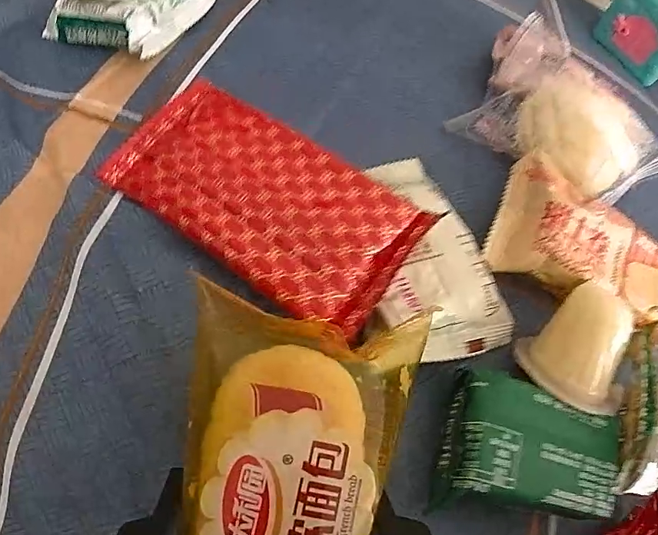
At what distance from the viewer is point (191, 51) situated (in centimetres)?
21.2

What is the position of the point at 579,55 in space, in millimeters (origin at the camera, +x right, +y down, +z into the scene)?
(197, -174, 307)

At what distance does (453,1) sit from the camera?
290 millimetres

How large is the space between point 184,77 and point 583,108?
0.185 metres

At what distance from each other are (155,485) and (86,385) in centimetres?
3.9

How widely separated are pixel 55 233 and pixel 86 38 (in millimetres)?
116

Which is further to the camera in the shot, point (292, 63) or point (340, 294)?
point (292, 63)

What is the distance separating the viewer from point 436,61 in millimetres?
247

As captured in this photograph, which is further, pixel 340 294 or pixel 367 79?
pixel 367 79

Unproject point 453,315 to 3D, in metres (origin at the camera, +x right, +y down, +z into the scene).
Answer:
(0.042, 0.015, 0.157)

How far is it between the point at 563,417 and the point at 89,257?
174mm

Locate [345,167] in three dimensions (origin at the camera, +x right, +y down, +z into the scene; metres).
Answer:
(0.006, -0.035, 0.161)

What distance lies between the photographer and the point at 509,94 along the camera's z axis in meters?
0.216

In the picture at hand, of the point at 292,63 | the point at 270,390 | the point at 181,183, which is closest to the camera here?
the point at 270,390

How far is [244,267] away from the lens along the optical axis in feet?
0.489

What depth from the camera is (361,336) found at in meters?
0.147

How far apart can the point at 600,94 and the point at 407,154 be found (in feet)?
0.365

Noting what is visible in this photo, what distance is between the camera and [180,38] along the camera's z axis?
0.215m

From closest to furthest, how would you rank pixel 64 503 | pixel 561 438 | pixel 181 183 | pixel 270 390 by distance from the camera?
pixel 270 390 → pixel 64 503 → pixel 561 438 → pixel 181 183

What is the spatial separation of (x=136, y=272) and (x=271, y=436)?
9.1 centimetres

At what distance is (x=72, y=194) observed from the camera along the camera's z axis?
162 mm

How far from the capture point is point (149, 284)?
15.3cm
